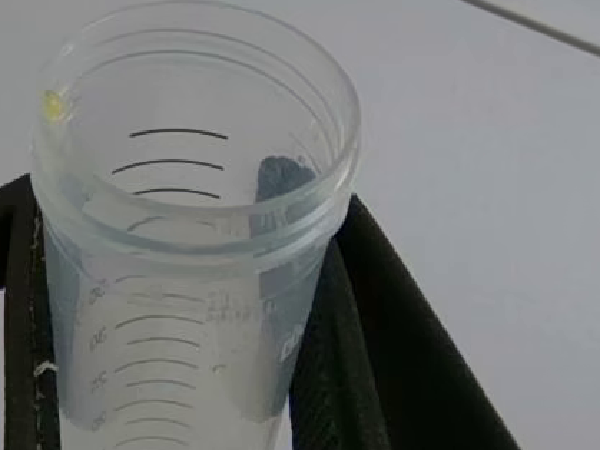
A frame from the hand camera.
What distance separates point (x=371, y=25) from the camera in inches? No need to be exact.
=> 17 inches
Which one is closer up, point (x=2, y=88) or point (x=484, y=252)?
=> point (x=2, y=88)
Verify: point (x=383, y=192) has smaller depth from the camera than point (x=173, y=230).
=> no
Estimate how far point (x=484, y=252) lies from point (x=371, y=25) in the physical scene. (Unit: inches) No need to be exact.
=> 4 inches
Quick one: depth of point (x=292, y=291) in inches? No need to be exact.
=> 6 inches
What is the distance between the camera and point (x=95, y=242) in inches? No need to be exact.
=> 5 inches
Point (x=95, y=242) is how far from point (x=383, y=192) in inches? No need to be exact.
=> 11 inches
